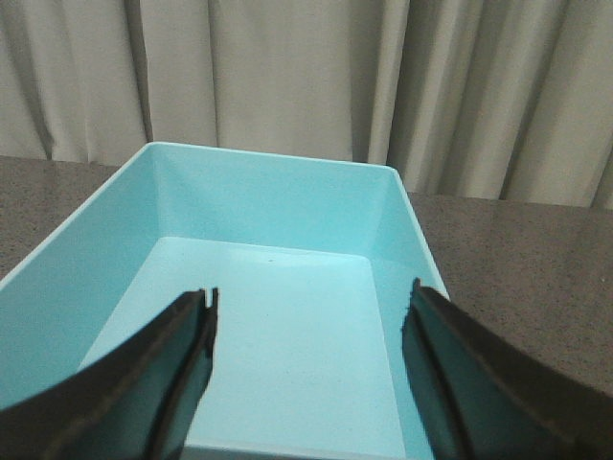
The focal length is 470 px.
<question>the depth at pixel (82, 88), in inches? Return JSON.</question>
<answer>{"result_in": 23.3}</answer>
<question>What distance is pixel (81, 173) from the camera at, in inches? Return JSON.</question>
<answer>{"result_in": 24.1}</answer>
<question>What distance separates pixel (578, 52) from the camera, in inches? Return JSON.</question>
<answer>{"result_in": 23.9}</answer>
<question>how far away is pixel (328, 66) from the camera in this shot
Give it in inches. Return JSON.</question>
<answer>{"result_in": 23.1}</answer>
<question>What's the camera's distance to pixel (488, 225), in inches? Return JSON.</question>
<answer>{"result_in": 23.5}</answer>
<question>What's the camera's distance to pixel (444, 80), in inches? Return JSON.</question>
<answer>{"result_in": 24.2}</answer>
